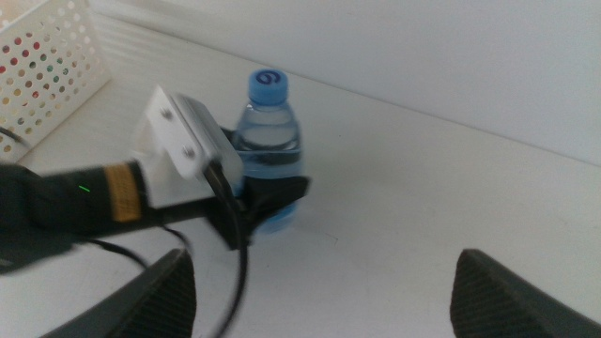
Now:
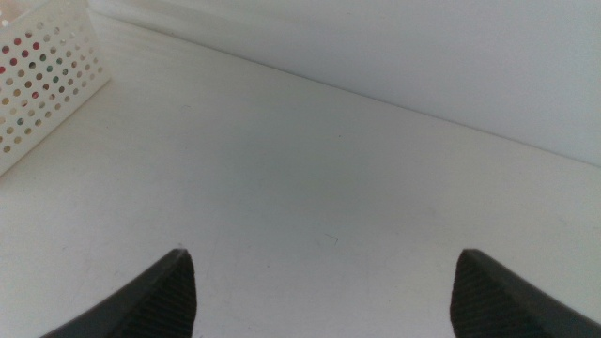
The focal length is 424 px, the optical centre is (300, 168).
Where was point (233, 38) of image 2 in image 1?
[233, 38]
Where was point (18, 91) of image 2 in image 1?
[18, 91]
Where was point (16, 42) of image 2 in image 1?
[16, 42]
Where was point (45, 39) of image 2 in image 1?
[45, 39]
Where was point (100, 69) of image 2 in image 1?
[100, 69]
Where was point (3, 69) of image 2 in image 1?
[3, 68]
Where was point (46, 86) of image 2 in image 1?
[46, 86]
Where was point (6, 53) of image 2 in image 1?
[6, 52]
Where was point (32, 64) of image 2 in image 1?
[32, 63]
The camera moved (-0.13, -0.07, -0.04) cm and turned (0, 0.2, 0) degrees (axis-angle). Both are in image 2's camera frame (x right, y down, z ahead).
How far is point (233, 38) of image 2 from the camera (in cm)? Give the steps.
Match in image 1: (233, 38)
Lens distortion: small
Corrected for the turn = (233, 38) rotated by (0, -0.2, 0) degrees = (231, 38)
Disparity in x = 231 - 233 = -2 px, too small to triangulate
Estimated depth ~ 64.3 cm
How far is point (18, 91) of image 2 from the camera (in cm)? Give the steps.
Match in image 1: (18, 91)
Lens distortion: small
Corrected for the turn = (18, 91) rotated by (0, -0.2, 0) degrees = (16, 91)
Disparity in x = 16 - 18 = -2 px, too small to triangulate
Estimated depth ~ 48.3 cm
